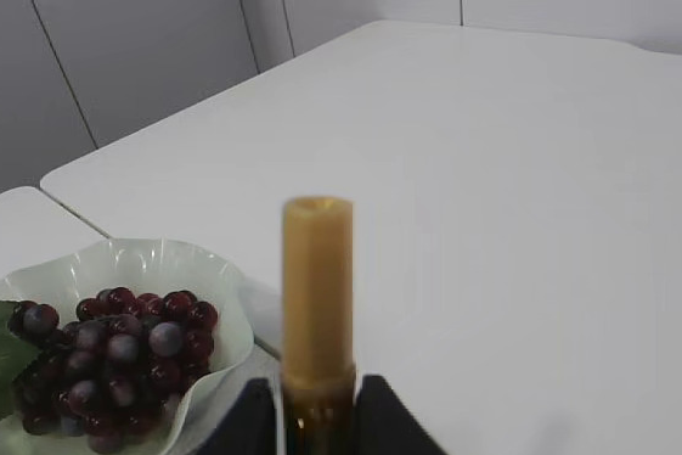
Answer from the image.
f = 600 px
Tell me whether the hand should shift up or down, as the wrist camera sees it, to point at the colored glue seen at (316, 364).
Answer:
up
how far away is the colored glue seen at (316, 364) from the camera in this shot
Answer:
0.101 m
